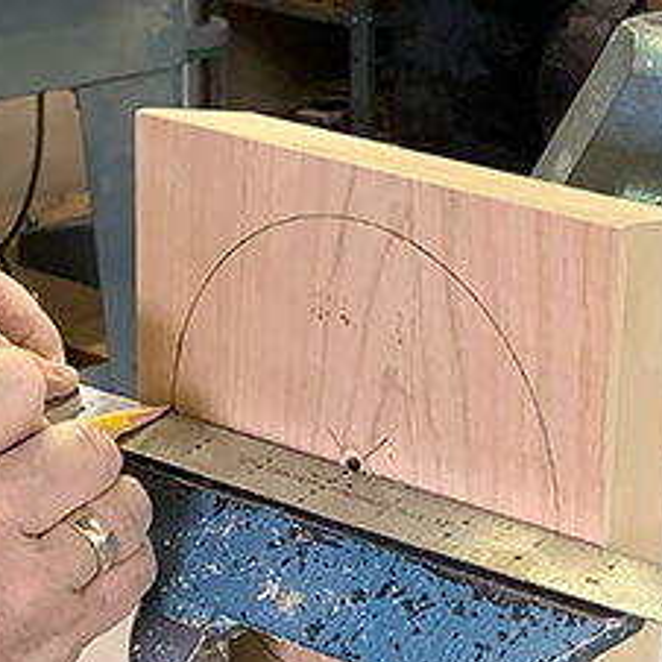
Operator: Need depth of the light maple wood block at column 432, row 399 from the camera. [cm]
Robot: 92.2 centimetres
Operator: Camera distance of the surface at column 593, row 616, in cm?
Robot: 87.5 centimetres
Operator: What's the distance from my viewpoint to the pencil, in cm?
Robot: 98.7 centimetres
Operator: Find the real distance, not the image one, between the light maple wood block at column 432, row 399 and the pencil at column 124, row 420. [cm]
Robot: 11.9 centimetres
